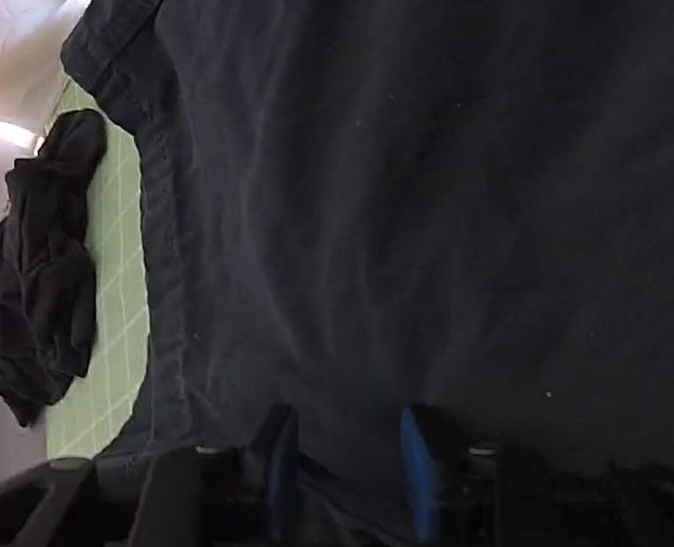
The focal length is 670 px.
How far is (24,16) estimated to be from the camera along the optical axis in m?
0.61

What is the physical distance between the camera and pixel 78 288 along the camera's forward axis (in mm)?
510

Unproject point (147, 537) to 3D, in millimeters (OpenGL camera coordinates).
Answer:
(-22, -31, -71)

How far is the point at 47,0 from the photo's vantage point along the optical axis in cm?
60.2

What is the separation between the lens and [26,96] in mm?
712

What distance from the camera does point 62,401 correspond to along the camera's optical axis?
1.749 feet

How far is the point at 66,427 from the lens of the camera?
513 millimetres

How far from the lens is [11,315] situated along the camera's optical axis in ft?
1.88

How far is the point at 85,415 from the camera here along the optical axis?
18.80 inches

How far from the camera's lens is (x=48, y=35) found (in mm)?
647
